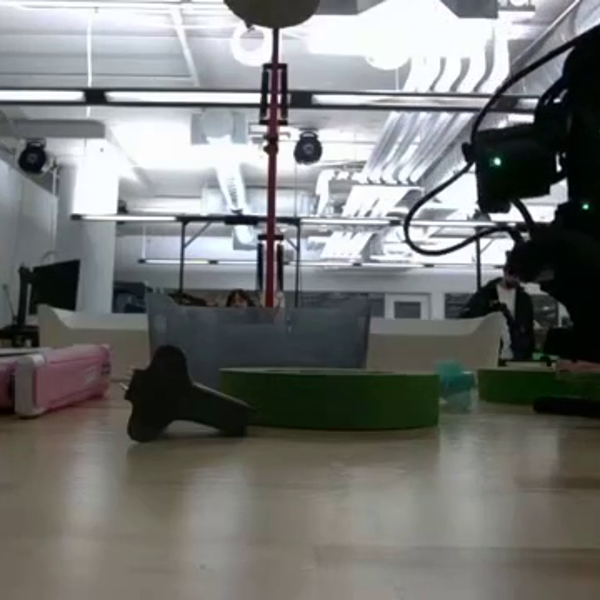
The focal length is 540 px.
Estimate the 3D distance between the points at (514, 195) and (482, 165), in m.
0.040
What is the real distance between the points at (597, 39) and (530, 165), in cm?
11.4
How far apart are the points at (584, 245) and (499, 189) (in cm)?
11.5
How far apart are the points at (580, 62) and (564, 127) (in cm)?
5.4
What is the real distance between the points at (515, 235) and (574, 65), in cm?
14.6
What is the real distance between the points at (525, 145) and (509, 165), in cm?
2.2
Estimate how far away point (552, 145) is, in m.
0.475
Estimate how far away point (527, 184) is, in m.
0.478
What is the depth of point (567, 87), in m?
0.448
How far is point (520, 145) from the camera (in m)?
0.477
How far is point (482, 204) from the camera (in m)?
0.508
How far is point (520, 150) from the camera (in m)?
0.475
